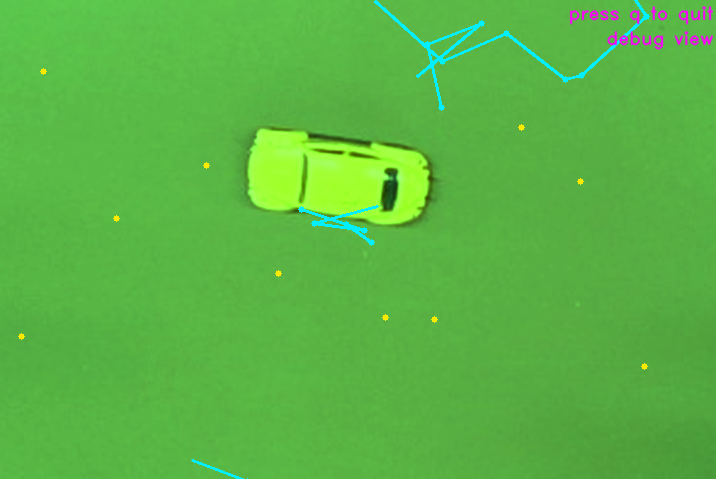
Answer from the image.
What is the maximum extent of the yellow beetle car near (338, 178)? approximately 107mm
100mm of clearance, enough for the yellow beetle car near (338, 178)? yes
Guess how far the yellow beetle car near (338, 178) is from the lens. approximately 538mm
